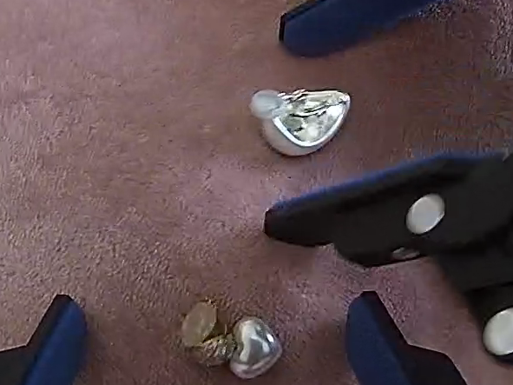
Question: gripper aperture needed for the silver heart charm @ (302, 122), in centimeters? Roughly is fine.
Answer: 2 centimeters wide.

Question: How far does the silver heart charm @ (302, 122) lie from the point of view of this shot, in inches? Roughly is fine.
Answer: Approximately 5 inches.

